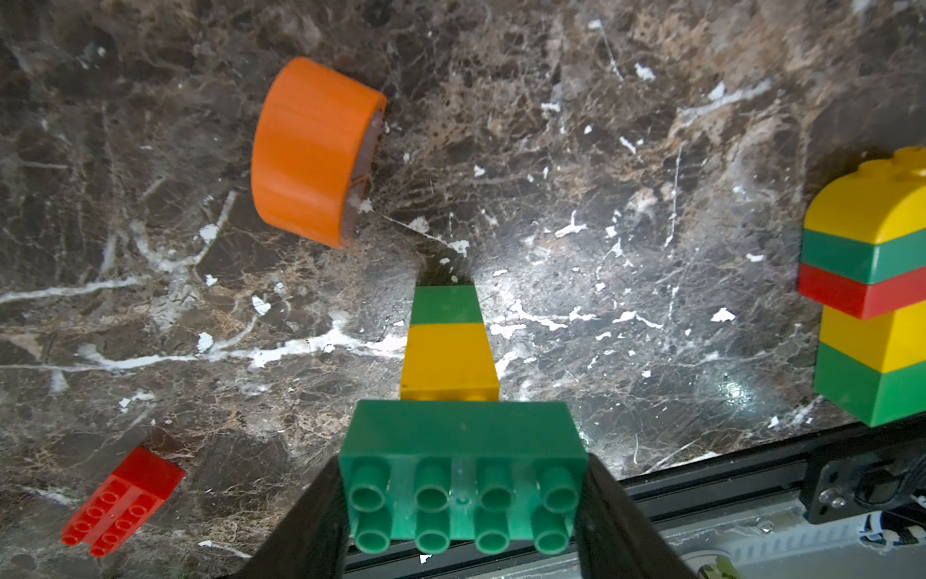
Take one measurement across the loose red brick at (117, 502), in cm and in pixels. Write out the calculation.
Actual size ≈ 3.1 cm
Edges: (100, 486), (142, 524)
Size in the image = √((142 − 100)² + (524 − 486)²) = 57 px
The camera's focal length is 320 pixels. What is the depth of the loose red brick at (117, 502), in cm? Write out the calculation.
Depth = focal length × actual size / size in the image = 320 × 3.1 / 57 = 17.4 cm
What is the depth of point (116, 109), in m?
0.13
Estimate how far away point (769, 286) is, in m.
0.18
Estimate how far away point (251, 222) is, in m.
0.15
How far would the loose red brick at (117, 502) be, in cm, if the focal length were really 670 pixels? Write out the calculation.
Depth = focal length × actual size / size in the image = 670 × 3.1 / 57 = 36.4 cm
